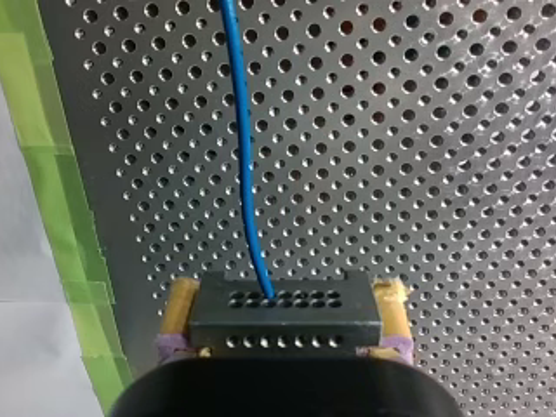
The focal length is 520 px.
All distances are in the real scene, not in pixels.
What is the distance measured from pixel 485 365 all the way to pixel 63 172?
39.6 cm

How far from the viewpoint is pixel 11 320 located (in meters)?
0.488

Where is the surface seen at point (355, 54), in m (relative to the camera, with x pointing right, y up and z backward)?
(0.049, 0.098, -0.338)

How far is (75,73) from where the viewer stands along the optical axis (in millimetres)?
357

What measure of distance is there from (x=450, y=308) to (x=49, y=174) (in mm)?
340

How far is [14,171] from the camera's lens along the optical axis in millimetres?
401

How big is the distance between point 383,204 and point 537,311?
17.0cm

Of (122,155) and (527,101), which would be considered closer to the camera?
(527,101)

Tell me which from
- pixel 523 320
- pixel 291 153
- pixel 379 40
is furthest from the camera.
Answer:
pixel 523 320

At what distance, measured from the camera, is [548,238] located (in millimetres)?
399

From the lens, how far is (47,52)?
350 mm

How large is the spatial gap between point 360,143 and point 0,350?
15.85 inches

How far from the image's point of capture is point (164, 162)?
1.266 ft

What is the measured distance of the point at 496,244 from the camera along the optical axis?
0.408 meters

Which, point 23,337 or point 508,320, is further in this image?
point 23,337

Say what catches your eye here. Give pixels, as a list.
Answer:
- cable (245, 157)
- dark perforated connector (287, 317)

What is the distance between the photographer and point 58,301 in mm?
468

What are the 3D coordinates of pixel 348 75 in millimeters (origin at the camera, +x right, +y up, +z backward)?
(46, 87, -345)
